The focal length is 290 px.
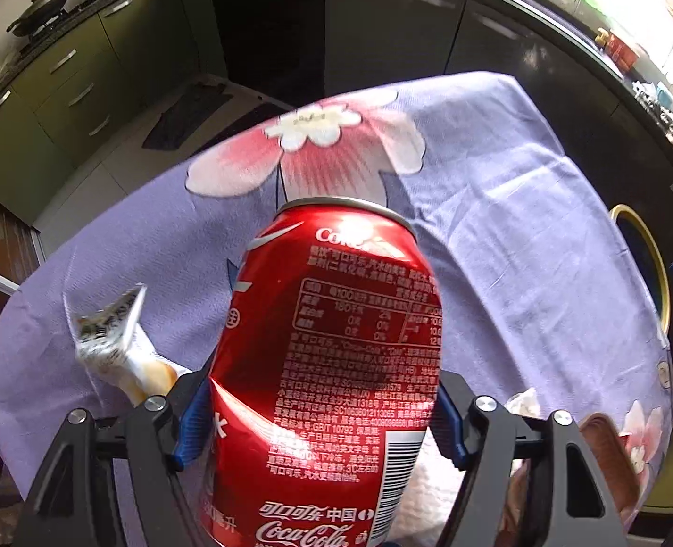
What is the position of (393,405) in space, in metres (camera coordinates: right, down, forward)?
(0.017, 0.038, 0.076)

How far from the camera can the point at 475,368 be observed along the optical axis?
15.0 centimetres

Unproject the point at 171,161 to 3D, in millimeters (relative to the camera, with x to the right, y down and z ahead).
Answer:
(-722, -500, 1062)

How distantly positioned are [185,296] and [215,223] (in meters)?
0.045

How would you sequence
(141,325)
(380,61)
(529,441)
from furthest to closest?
(380,61)
(141,325)
(529,441)

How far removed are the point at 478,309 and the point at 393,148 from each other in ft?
0.386

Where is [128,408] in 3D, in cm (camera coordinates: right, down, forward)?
(-11.8, 7.9, 12.2)

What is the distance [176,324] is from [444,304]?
0.154 metres

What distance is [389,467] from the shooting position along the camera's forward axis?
6.9 centimetres

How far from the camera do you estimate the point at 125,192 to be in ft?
3.260

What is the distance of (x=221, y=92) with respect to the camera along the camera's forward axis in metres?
1.221

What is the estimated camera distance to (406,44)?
22.62 inches

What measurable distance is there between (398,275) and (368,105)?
0.159m

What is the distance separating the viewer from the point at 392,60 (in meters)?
0.647

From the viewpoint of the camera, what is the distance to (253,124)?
1130mm

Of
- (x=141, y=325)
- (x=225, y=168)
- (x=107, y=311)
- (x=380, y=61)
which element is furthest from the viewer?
(x=380, y=61)

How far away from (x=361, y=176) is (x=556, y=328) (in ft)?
0.569

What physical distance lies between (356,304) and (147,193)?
6.52 inches

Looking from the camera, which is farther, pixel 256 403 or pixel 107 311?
pixel 107 311

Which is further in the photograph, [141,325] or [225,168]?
[225,168]

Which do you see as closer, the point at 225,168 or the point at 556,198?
the point at 225,168

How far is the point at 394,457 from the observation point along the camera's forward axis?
70 mm

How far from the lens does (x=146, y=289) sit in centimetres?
14.0
